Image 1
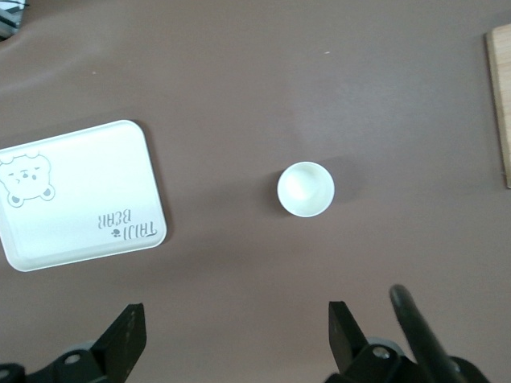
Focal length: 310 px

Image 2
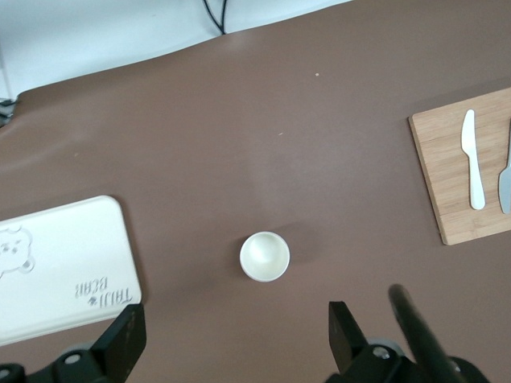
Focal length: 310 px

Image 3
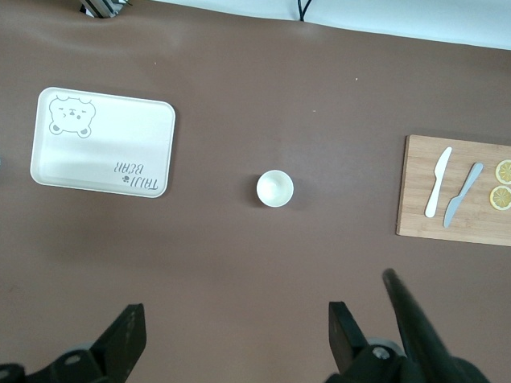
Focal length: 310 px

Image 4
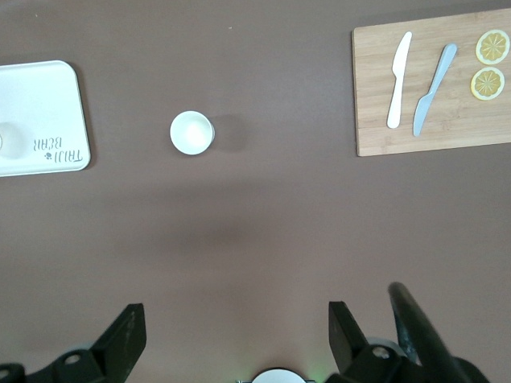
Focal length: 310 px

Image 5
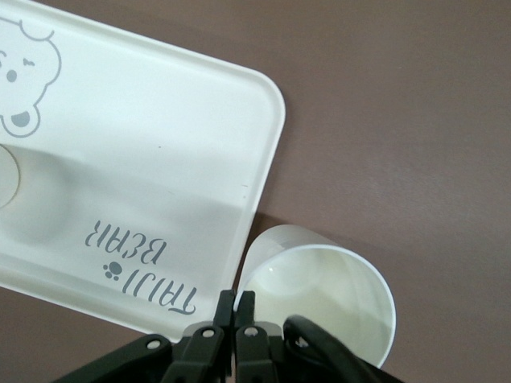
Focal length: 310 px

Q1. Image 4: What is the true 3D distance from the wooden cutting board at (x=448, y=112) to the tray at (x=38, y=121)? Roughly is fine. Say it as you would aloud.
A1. eighty-three centimetres

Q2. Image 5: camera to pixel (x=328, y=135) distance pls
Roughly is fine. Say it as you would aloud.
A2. twenty-five centimetres

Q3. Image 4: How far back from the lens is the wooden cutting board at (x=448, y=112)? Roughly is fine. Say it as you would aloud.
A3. fifty-nine centimetres

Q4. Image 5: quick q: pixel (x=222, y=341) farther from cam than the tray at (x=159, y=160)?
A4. no

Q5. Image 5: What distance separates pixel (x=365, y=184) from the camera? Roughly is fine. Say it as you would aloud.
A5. twenty-five centimetres

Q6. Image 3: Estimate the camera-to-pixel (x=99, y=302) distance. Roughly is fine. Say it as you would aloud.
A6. seventy-two centimetres

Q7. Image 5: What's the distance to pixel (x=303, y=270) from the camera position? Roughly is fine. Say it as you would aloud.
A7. twenty-three centimetres

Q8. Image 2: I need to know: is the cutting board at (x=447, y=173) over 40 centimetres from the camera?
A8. yes

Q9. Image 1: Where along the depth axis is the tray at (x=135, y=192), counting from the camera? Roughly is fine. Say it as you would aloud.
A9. fifty-four centimetres

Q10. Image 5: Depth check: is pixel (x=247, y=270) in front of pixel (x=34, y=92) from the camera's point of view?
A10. yes

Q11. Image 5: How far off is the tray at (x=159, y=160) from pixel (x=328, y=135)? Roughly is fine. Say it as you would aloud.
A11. fourteen centimetres

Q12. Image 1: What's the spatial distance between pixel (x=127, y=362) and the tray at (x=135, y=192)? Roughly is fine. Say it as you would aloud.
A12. forty-four centimetres

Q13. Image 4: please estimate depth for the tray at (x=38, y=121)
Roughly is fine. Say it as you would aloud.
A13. sixty-five centimetres

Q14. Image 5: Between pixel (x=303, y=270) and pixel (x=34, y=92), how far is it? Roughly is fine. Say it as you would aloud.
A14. twenty-six centimetres

